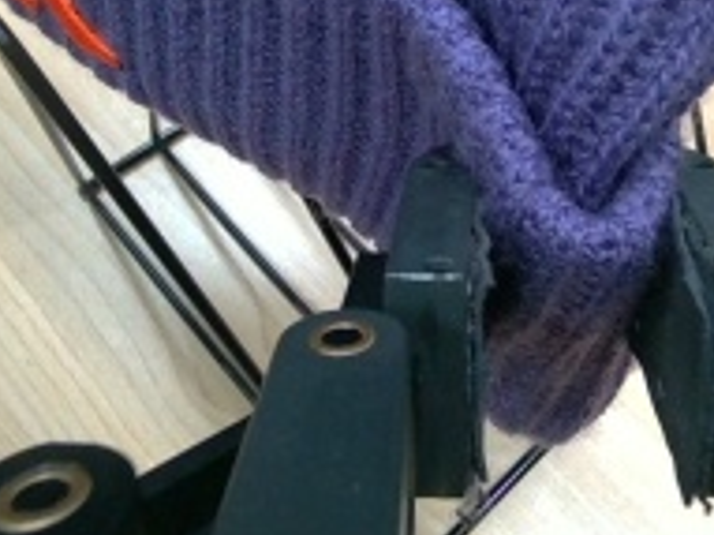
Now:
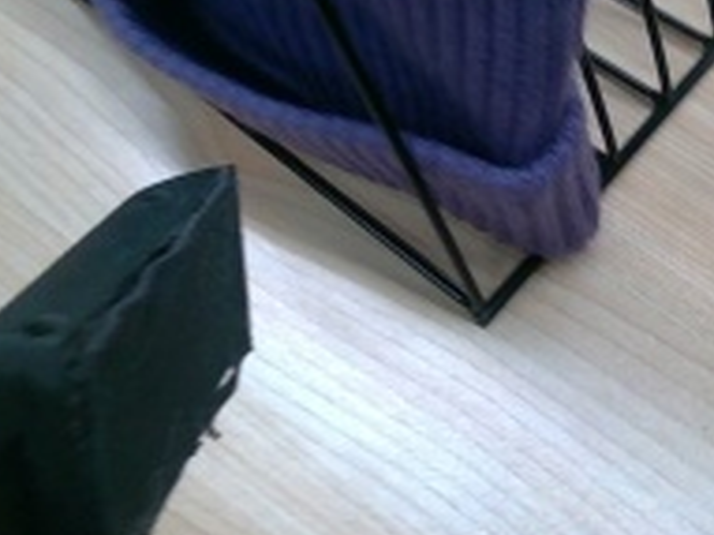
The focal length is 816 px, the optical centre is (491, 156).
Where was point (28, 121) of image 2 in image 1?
[29, 327]
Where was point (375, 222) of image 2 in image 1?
hidden
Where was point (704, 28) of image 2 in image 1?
hidden
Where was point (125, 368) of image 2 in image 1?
on the gripper
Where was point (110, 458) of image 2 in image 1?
on the gripper
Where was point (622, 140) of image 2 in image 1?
hidden
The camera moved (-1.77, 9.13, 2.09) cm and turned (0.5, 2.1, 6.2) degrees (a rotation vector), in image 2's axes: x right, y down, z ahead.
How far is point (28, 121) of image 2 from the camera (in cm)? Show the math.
Match in image 1: (29, 327)
Lens distortion: small
With the camera's turn undone = (29, 327) rotated by (-0.5, -2.1, -6.2) degrees = (10, 390)
Disparity in y = 390 - 121 = 269 px
Pixels from centre = 390 - 156 = 234 px
Depth = (focal length · move down - pixels from centre · move ahead) / disparity = (816 · 9.13 - 234 · 2.09) / 269 = (7450.08 - 489.06) / 269 = 6961.02 / 269 = 25.9 cm
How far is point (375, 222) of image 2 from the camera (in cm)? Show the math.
Match in image 1: hidden, so can't triangulate
Depth by eye ≈ 23.7 cm
